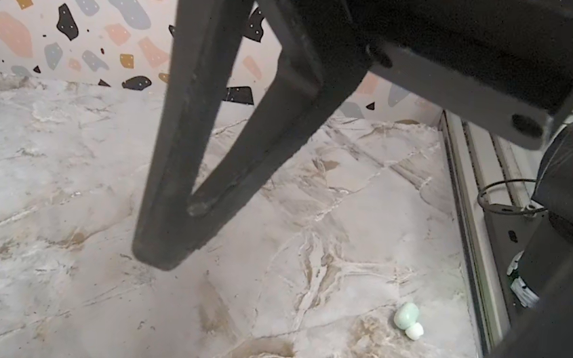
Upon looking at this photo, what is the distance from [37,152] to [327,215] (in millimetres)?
315

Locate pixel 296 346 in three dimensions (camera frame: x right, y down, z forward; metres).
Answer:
(0.007, 0.113, 0.314)

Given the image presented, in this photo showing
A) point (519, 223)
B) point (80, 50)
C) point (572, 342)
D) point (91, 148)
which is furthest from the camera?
point (80, 50)

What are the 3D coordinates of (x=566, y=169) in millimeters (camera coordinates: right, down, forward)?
(167, -2, 294)

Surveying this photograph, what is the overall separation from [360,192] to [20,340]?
0.33 m

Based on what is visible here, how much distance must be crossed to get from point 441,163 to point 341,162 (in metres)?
0.11

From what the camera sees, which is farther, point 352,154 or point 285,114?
point 352,154

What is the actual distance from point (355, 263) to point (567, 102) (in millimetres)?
295

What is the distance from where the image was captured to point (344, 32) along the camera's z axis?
0.12 meters

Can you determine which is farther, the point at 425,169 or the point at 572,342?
the point at 425,169

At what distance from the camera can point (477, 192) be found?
47.1 centimetres

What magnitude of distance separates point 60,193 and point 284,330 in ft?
0.85

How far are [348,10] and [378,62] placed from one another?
1.7 centimetres

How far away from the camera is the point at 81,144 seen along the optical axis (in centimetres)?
49.7

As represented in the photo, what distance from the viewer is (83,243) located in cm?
37.6

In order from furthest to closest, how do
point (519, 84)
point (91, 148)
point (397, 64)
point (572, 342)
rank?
point (91, 148) → point (397, 64) → point (519, 84) → point (572, 342)

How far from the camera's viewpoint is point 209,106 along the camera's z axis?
0.318 feet

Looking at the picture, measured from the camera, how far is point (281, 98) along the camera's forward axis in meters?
0.13

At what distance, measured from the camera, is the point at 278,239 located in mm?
401

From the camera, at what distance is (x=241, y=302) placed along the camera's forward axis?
0.34m

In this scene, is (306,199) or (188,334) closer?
(188,334)

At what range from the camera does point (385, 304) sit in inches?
13.90

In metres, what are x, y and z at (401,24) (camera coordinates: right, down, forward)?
(0.027, -0.034, 0.120)
